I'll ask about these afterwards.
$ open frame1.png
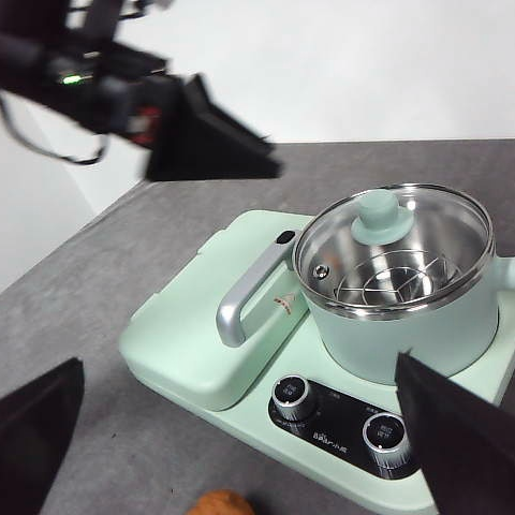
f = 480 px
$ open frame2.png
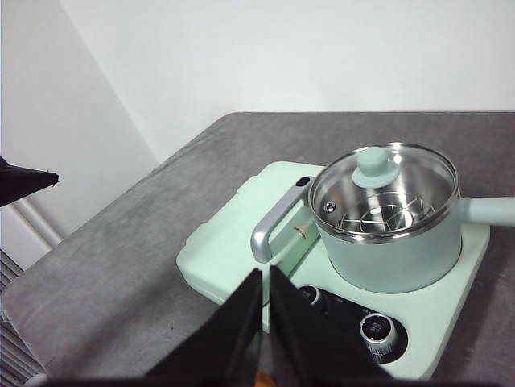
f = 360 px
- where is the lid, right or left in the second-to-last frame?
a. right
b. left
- a
